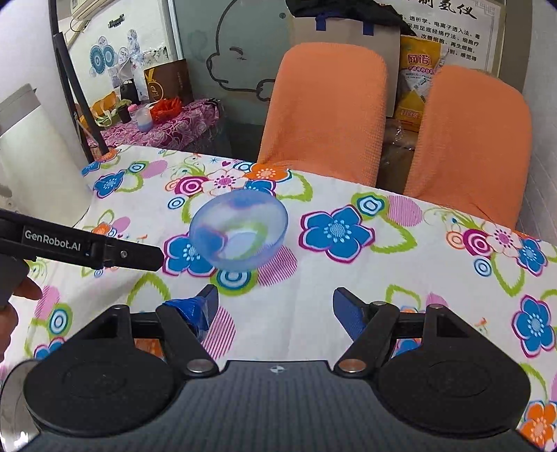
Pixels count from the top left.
Estimate depth: pixel column 197, row 19. Answer in centimetres.

112.1 centimetres.

Pick the nearer of pixel column 474, row 306 and the spot located at column 164, row 129.

Pixel column 474, row 306.

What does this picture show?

A black gripper is held over a table with a colorful floral cloth, with a bluish cup on it and orange chair backs behind.

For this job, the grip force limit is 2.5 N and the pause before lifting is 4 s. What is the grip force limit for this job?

2.5 N

How far off is pixel column 198, row 126 from whoever took this picture, in centimetres?

130.8 centimetres.

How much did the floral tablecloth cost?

The photo can't tell us what it cost.

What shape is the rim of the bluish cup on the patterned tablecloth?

Round

Pixel column 446, row 392 and pixel column 139, row 159: which one is nearer to the camera?

Pixel column 446, row 392.

